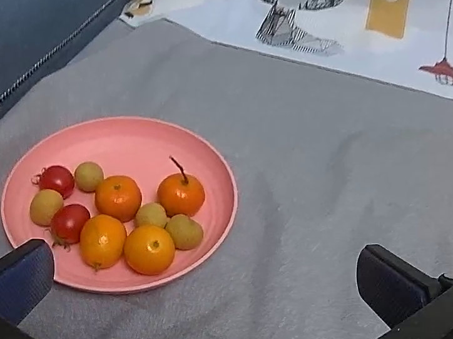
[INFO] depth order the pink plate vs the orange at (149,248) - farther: the pink plate
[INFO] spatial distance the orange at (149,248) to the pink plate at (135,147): 14 cm
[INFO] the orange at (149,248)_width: 4 cm
